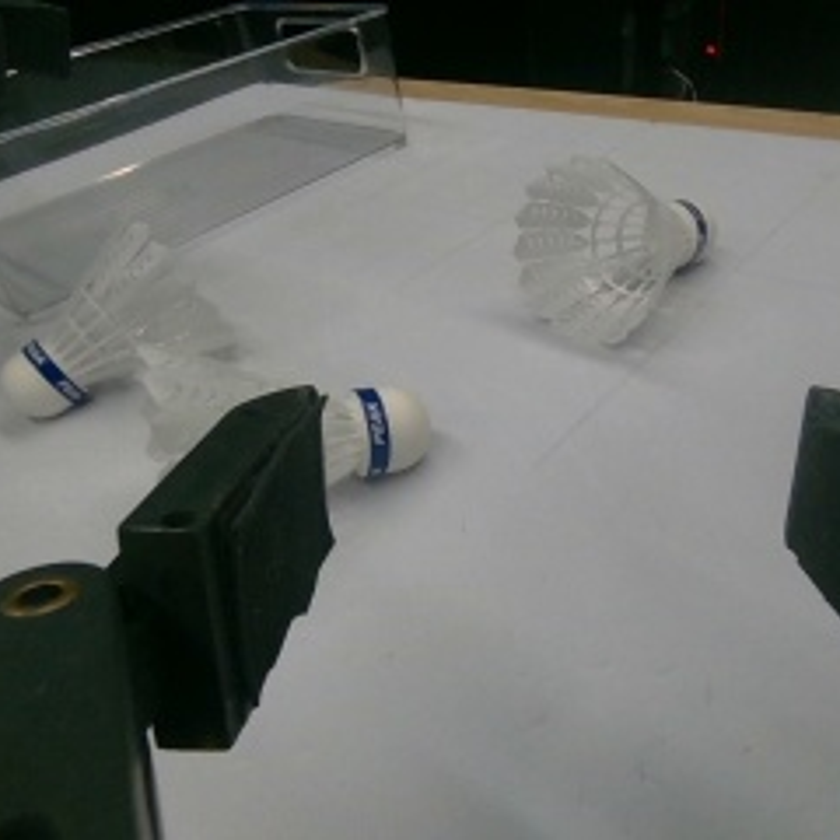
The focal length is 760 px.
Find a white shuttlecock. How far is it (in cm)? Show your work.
Location: (607, 243)
Edge pixels: (534, 182), (656, 297)
Size in pixels = sqrt((656 - 534)**2 + (297 - 182)**2) = 168 px
Real size ~ 6.0 cm
Distance from the camera = focal length * real size / size in pixels = 760 * 6.0 / 168 = 27.1 cm
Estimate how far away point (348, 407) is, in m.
0.210
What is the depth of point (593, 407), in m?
0.240
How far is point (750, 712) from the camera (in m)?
0.154
